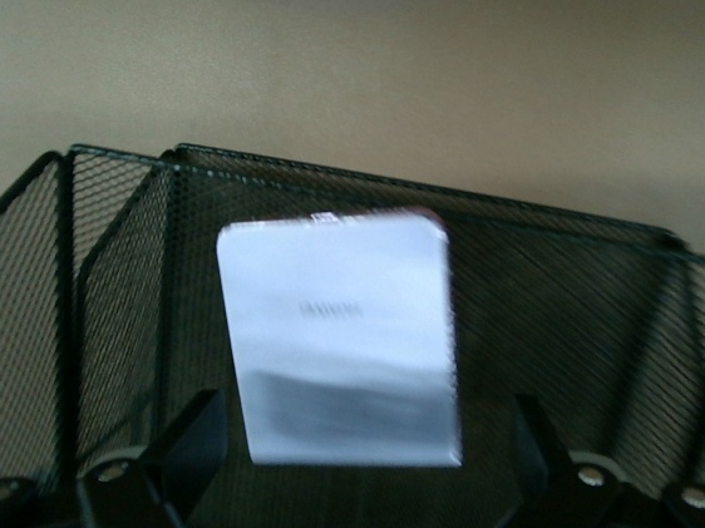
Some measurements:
Before I do anything, I need to know how wide the pale flip phone seen at (335,337) is. In metres, please. Number only. 0.073
